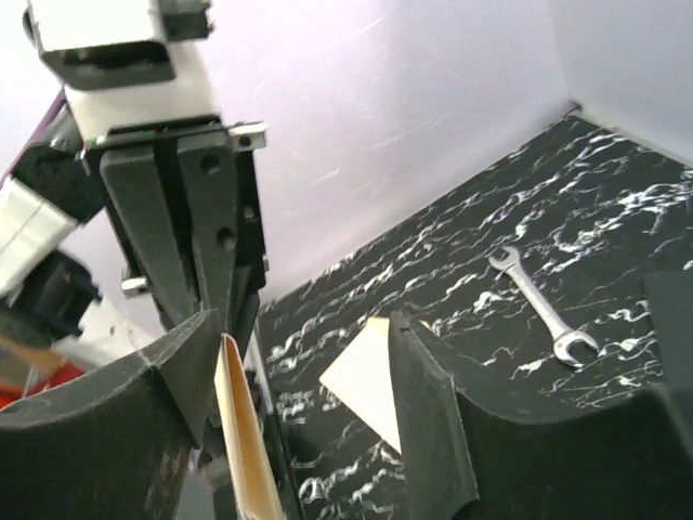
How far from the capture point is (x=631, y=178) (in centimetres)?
71.7

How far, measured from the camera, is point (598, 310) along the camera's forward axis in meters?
0.60

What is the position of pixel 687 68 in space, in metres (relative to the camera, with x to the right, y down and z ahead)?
(0.451, -0.253, 0.640)

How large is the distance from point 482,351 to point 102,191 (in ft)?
1.78

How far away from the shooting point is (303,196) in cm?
85.1

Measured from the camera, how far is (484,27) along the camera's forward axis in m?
0.78

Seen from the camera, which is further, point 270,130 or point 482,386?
point 270,130

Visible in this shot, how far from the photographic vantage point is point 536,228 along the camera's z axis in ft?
2.42

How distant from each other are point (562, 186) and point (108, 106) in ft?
2.40

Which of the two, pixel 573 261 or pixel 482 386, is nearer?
pixel 482 386

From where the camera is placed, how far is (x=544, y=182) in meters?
0.79

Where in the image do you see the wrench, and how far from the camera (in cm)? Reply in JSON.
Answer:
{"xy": [537, 303], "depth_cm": 64.0}

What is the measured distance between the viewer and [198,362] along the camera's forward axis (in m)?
0.12

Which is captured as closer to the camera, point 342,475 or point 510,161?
point 342,475

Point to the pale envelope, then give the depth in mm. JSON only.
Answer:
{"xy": [366, 379], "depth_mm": 687}

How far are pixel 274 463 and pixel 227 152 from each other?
57.1 cm

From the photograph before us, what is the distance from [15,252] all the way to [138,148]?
0.25 metres

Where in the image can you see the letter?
[245,433]

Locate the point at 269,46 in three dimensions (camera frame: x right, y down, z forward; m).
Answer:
(-0.115, -0.317, 0.692)

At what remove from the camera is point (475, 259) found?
749mm
